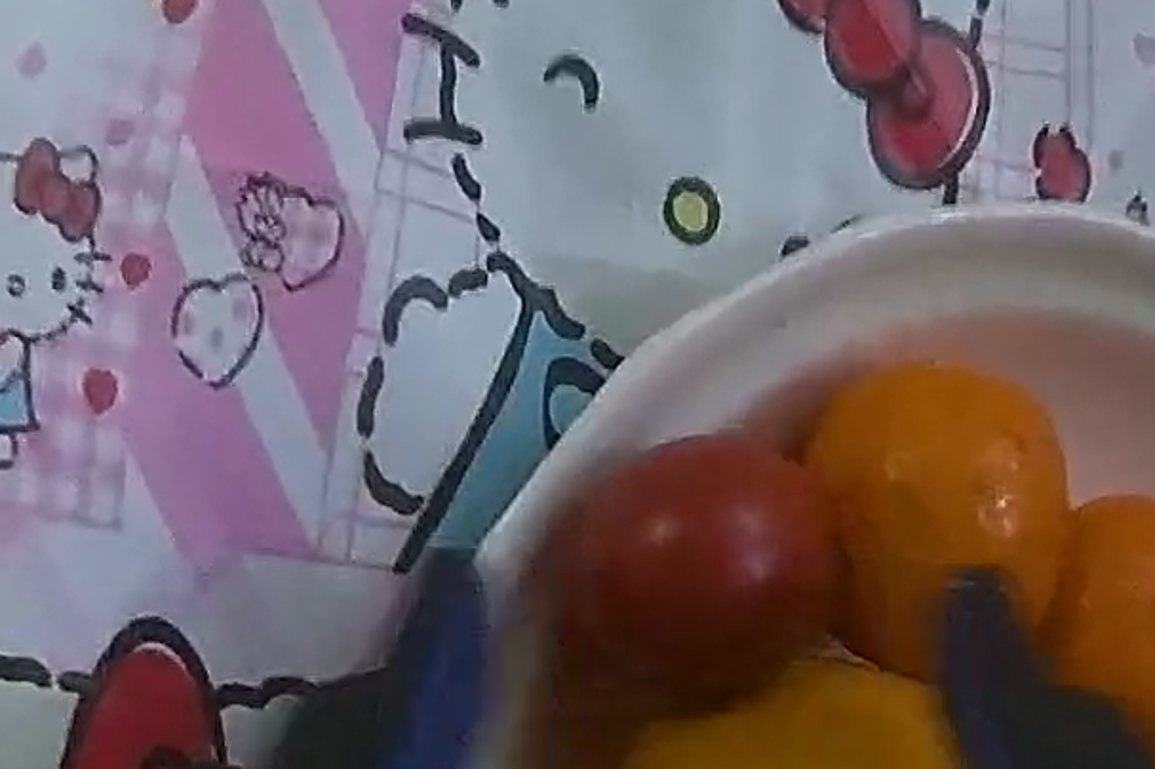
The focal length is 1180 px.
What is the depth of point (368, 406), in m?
0.142
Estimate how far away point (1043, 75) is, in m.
0.196
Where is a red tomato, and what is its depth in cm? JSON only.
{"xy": [704, 552], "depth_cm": 12.8}
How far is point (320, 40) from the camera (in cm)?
14.5
